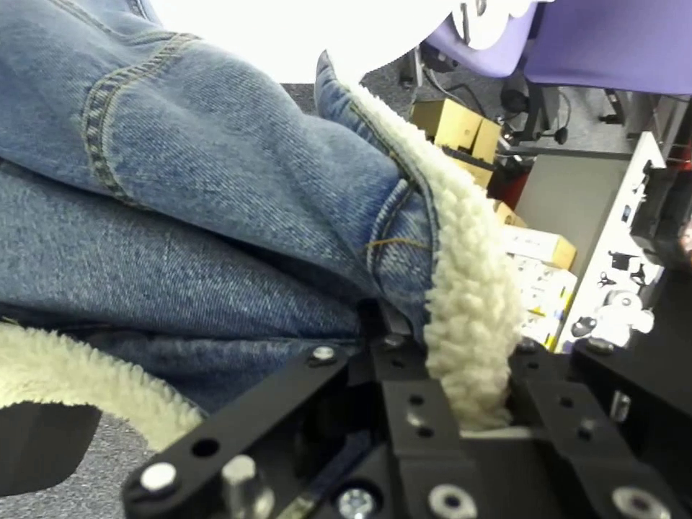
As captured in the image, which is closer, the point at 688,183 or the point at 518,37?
the point at 518,37

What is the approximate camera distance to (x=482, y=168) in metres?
2.245

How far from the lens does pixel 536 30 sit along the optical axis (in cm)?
158.3

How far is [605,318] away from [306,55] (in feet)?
5.382

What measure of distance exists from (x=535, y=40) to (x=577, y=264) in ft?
2.833

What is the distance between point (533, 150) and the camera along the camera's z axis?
2.485 m

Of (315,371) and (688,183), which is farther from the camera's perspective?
(688,183)

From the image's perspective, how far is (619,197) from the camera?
1.894 m

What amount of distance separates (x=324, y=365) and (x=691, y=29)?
1.581 m

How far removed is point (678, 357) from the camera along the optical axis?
2050 millimetres

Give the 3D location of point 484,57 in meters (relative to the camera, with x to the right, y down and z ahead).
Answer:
(0.388, -0.570, 1.418)

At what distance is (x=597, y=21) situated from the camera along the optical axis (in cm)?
145.7

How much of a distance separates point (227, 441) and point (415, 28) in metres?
0.970

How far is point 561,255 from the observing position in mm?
1893

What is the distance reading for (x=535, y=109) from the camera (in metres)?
2.405

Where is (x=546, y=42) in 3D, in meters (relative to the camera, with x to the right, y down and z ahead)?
(0.606, -0.659, 1.542)

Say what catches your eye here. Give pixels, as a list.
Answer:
- collar (472, 288)

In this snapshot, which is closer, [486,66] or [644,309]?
[486,66]
